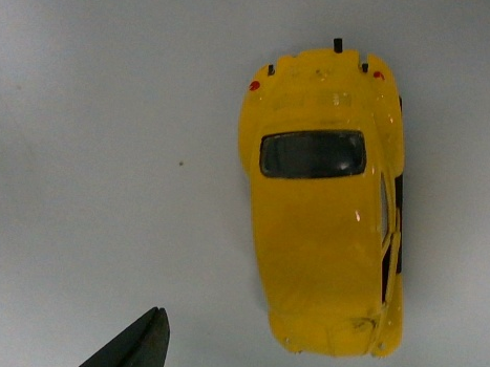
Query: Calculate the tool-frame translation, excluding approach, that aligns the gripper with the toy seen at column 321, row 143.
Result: Left: 0.1 in / up: 1.4 in
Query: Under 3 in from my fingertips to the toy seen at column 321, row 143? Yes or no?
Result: Yes
